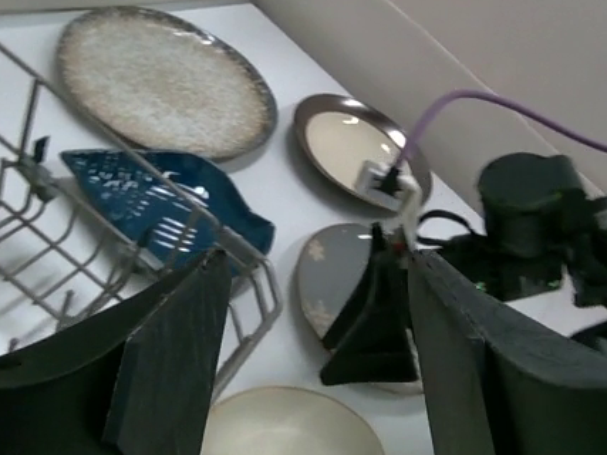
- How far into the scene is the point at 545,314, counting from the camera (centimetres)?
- Roughly 76.6 cm from the viewpoint.
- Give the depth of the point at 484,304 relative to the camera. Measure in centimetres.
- The camera is 10.0 cm from the point at 484,304.
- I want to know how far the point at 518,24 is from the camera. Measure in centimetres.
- The depth is 76.0 cm.
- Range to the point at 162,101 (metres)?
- It's 0.673 m away.
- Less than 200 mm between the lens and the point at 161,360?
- Yes
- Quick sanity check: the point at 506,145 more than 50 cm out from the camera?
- Yes
